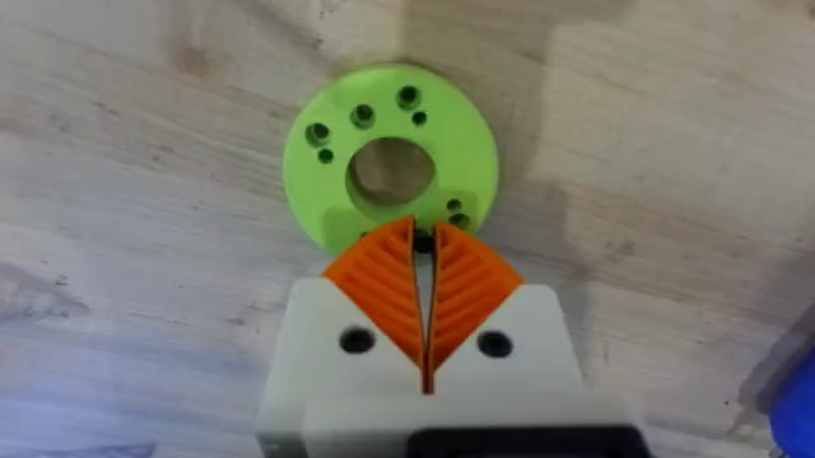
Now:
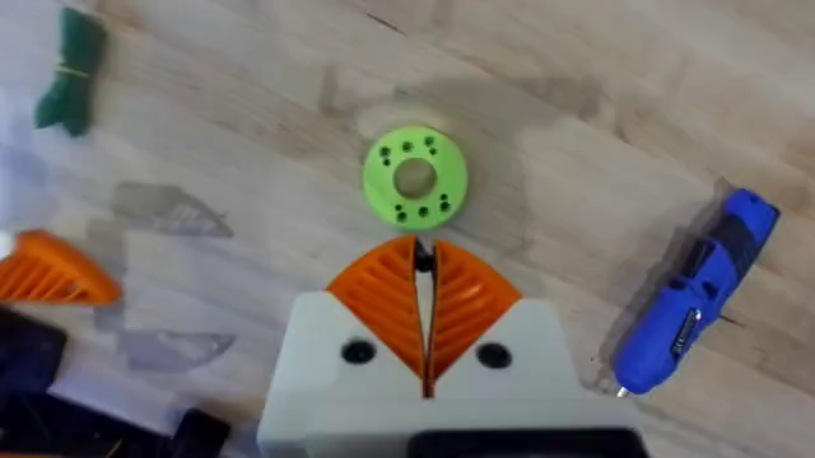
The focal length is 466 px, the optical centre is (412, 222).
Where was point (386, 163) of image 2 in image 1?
[325, 156]
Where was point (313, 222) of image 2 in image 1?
[222, 270]
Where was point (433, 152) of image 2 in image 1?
[419, 119]
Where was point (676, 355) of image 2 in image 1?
out of view
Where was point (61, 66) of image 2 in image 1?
out of view
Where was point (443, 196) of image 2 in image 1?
[453, 204]
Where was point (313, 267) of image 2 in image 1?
[245, 340]
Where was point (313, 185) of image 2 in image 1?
[203, 208]
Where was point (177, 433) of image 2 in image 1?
out of view
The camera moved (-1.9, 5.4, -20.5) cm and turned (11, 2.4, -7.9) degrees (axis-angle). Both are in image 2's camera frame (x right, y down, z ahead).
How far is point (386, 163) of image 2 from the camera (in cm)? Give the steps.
Match in image 1: (325, 156)
Lens distortion: small
With the camera's turn undone = (325, 156) rotated by (-11, -2.4, 7.9) degrees = (309, 233)
Shift in x = 309 − 386 = -77 px
Pixels from centre = 309 − 412 = -103 px
Depth = (focal length × move right − pixels from centre × move ahead) / shift = (466 × (-1.9) − (-103) × (-20.5)) / (-77) = (-885.4 − 2111.5) / (-77) = -2996.9 / (-77) = 38.9 cm
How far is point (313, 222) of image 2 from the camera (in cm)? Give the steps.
Match in image 1: (222, 270)
Lens distortion: small
With the camera's turn undone = (222, 270) rotated by (-11, -2.4, 7.9) degrees = (180, 335)
Shift in x = 180 − 313 = -133 px
Pixels from centre = 180 − 412 = -232 px
Depth = (focal length × move right − pixels from centre × move ahead) / shift = (466 × (-1.9) − (-232) × (-20.5)) / (-133) = (-885.4 − 4756) / (-133) = -5641.4 / (-133) = 42.4 cm
